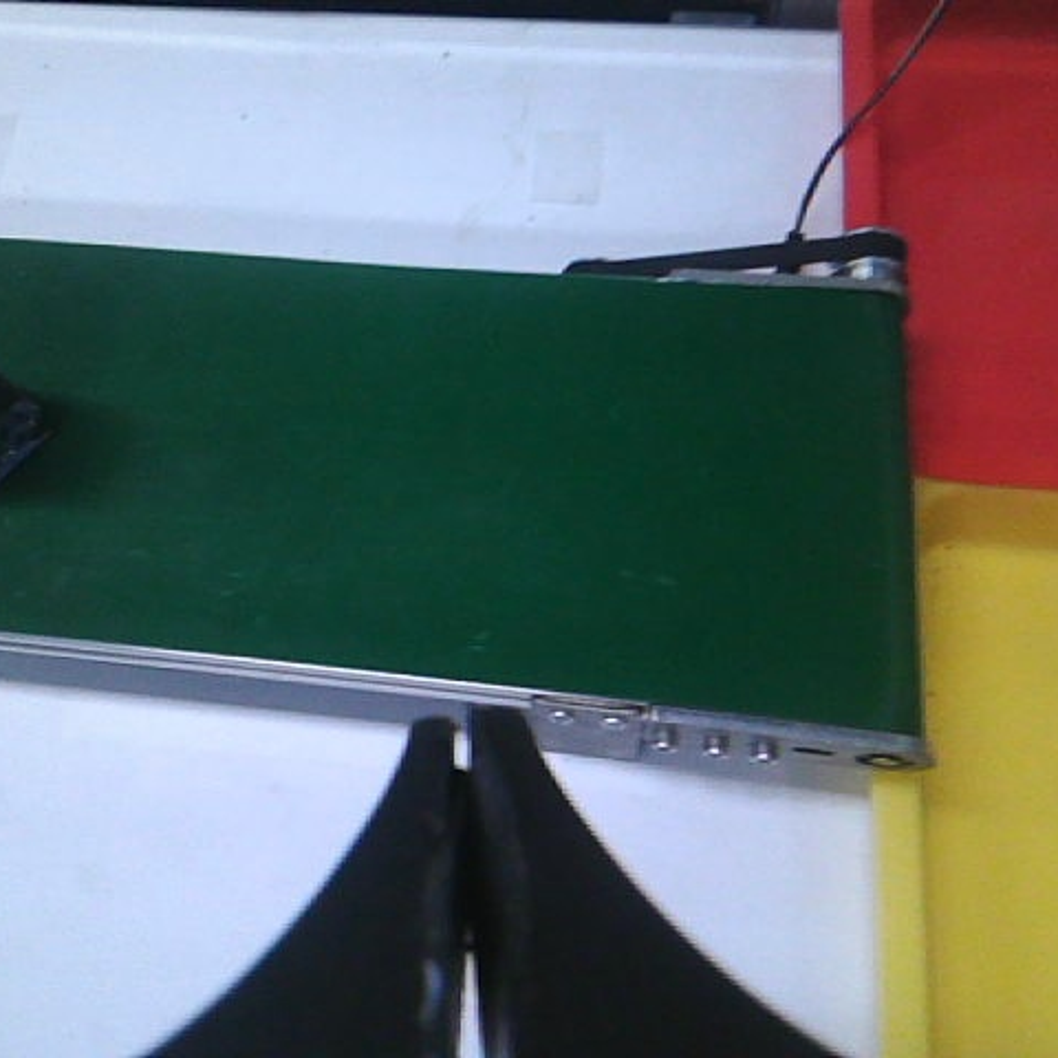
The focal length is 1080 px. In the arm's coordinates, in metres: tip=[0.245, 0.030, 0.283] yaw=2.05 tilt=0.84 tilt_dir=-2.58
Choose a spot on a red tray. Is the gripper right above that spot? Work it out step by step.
Red tray: pixel (1019, 245)
Spot straight below the gripper: (565, 978)
Gap right in the picture ≈ 0.198 m
Gap up in the picture ≈ 0.268 m
Picture right, in the arm's axes = (cos(yaw), sin(yaw)) = (cos(2.05), sin(2.05)) = (-0.461, 0.887)
Picture up, in the arm's axes = (-sin(yaw), cos(yaw)) = (-0.887, -0.461)
Move = gap right · picture right + gap up · picture up = 0.198 · (-0.461, 0.887) + 0.268 · (-0.887, -0.461) = (-0.329, 0.052) m
Goal = tip + move = (0.245, 0.030) + (-0.329, 0.052) = (-0.084, 0.082) m
Length of the move = √((-0.329)² + 0.052²) = 0.333 m
Lined up (within 0.02 m)? 0.333 ≥ 0.02, so no
